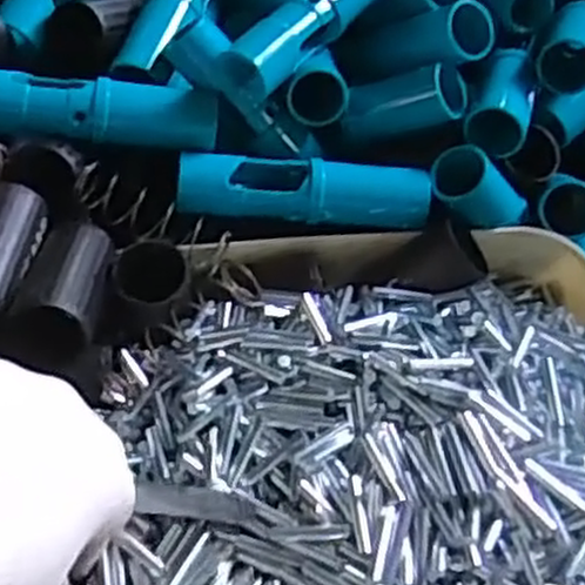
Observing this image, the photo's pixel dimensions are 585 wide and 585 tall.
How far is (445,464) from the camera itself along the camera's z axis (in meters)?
0.344

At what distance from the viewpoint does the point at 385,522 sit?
0.333m

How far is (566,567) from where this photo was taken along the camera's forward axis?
0.331 meters

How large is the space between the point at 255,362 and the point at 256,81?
127 mm

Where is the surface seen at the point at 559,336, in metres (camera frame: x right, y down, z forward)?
(0.117, 0.019, 0.401)

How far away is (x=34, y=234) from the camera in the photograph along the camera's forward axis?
40.0 cm

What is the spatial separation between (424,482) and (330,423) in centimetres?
4.4

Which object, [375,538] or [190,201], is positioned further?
[190,201]

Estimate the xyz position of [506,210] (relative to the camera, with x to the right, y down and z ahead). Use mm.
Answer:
(104, -40, 438)

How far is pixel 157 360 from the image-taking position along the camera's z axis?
39.3cm

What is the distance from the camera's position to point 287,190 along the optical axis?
0.420 metres

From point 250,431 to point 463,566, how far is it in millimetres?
93

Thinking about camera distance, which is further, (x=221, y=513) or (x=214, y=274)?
(x=214, y=274)

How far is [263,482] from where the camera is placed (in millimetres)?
354

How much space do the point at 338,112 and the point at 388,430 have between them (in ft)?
0.536

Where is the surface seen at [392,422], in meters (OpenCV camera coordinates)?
(0.039, 0.050, 0.360)

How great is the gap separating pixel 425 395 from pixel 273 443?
6.3 centimetres

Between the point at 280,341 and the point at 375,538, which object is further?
the point at 280,341

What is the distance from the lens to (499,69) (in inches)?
17.72

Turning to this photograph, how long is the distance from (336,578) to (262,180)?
0.619 feet

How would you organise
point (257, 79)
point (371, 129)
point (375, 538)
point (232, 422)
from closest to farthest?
point (375, 538), point (232, 422), point (257, 79), point (371, 129)

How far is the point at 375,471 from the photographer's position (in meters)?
0.346

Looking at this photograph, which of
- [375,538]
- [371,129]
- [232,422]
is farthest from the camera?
[371,129]
